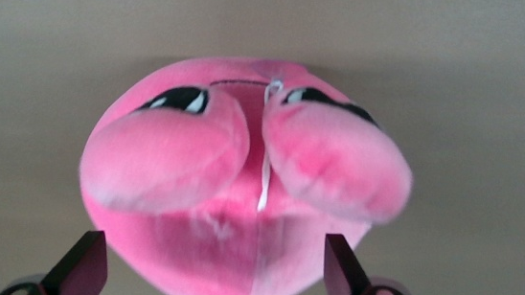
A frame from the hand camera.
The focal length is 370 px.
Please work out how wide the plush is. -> approximately 179mm
